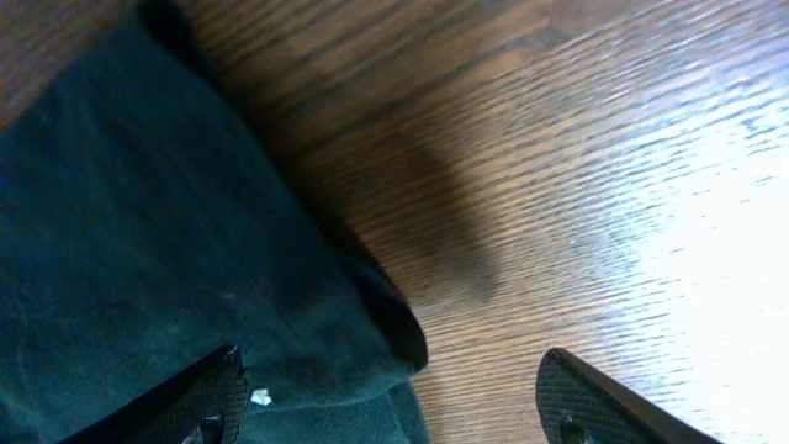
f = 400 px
For the fingers to line up with the fabric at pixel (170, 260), the hand should shift 7 cm to the left.
The gripper's remaining advance to be level with the fabric is 3 cm.
